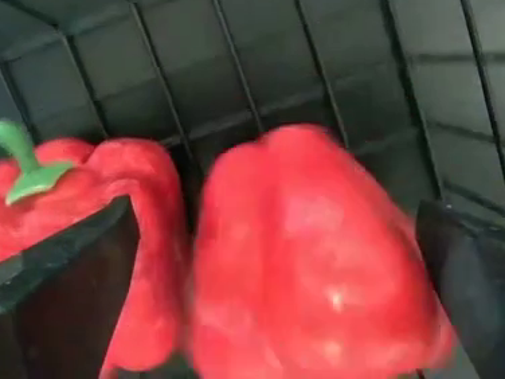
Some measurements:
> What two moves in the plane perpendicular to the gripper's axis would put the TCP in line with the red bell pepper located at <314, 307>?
Right by 0.6 centimeters, then down by 0.9 centimeters
